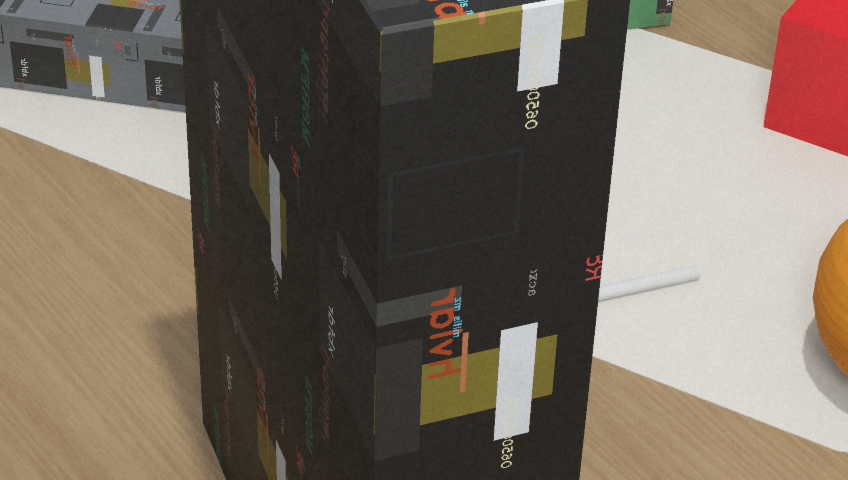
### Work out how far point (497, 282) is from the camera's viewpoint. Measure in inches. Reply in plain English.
Somewhere near 19.2 in.

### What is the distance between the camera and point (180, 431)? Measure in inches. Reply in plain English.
It's roughly 29.0 in from the lens.

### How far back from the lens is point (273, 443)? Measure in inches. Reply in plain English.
24.6 in from the camera.

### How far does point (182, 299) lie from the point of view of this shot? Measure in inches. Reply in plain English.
Close to 31.3 in.

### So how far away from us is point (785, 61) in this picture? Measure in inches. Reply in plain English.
34.3 in, roughly.

